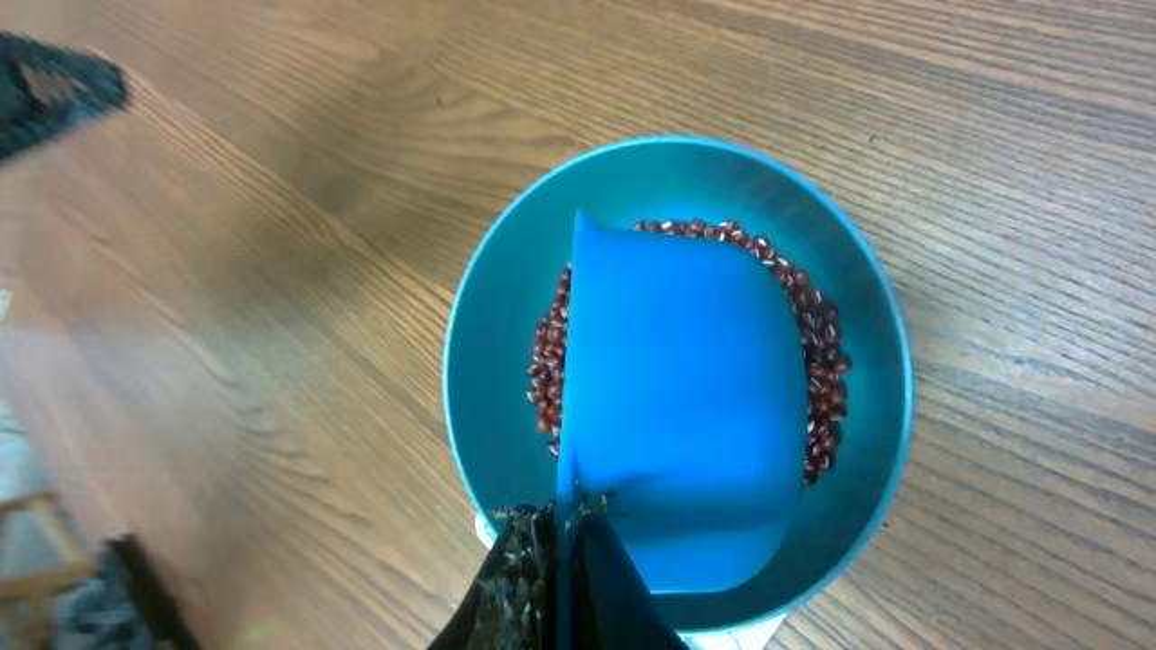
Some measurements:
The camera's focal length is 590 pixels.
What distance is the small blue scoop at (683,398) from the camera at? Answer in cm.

10 cm

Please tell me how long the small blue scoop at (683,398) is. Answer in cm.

7 cm

